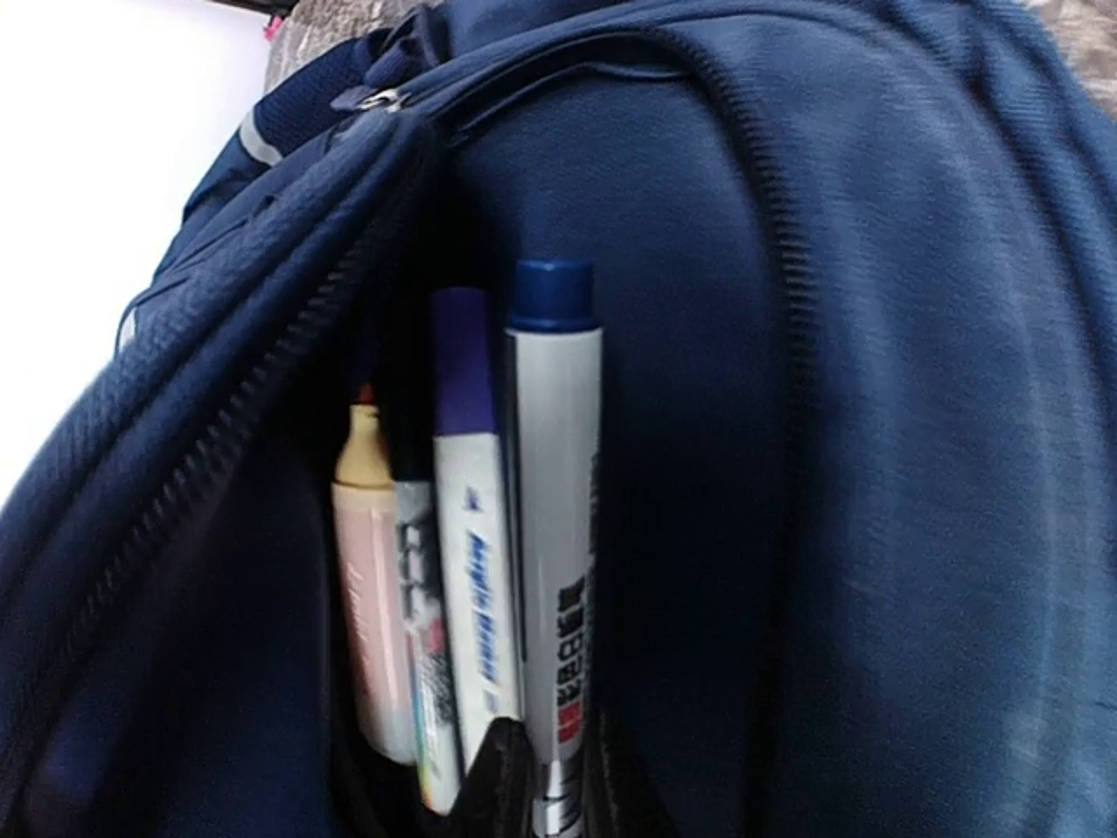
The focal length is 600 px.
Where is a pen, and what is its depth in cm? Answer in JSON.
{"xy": [552, 332], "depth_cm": 7.1}
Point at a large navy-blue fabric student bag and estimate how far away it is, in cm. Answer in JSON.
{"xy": [840, 210], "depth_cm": 7.1}
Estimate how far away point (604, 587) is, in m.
0.101
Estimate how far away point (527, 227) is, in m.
0.110
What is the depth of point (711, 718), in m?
0.088
